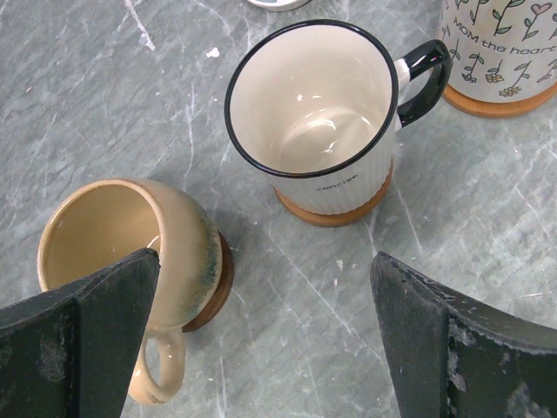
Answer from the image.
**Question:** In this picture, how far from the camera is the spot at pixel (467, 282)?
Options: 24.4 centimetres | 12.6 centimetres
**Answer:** 24.4 centimetres

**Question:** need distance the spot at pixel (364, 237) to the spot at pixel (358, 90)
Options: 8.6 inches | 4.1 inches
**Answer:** 4.1 inches

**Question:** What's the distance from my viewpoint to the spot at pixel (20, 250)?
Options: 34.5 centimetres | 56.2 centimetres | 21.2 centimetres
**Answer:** 34.5 centimetres

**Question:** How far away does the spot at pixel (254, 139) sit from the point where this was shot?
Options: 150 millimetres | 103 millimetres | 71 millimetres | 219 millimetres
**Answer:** 219 millimetres

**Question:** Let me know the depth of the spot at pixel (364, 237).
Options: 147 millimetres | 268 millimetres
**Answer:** 268 millimetres

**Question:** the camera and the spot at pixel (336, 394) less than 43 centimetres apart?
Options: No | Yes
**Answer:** Yes

